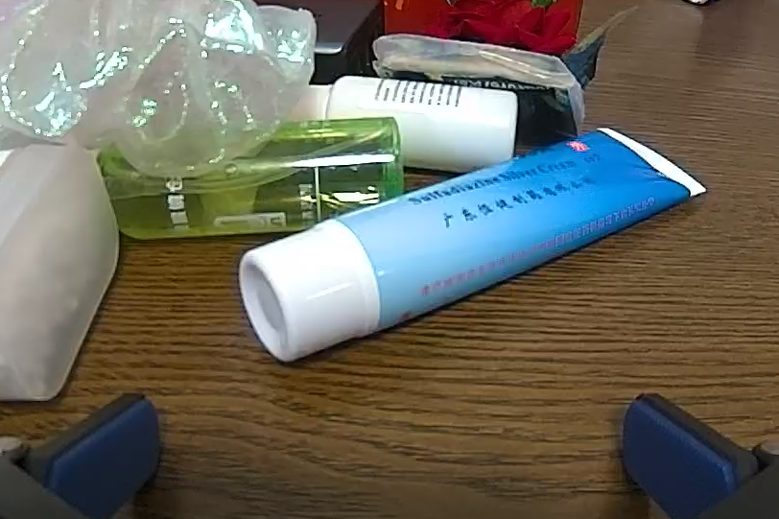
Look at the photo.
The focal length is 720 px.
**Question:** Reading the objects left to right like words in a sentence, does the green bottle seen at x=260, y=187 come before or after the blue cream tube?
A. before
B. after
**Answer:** A

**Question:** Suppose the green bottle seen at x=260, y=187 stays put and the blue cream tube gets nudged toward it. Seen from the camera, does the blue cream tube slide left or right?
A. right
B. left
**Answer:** B

